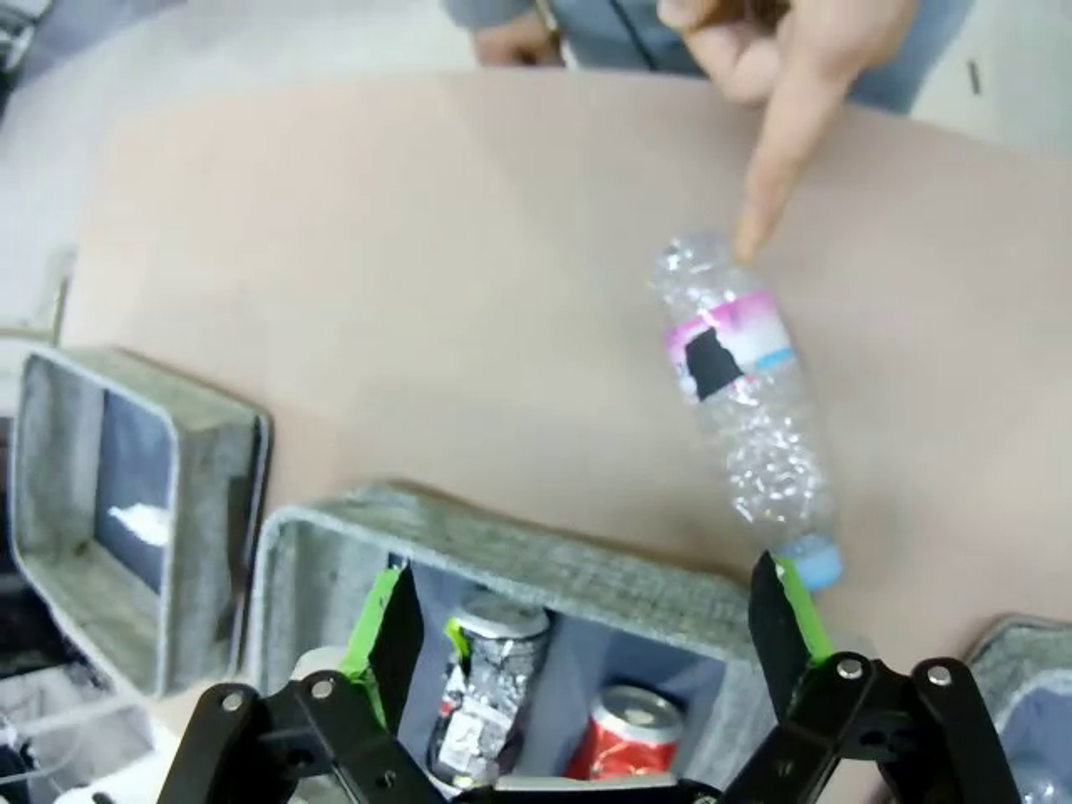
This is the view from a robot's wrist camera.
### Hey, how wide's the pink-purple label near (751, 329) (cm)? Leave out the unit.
3.1

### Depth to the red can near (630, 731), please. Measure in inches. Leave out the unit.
10.4

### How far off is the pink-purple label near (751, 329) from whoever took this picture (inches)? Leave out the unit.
9.6

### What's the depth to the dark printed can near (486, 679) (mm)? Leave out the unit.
301

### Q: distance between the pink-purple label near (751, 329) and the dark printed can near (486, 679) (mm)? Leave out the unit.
216

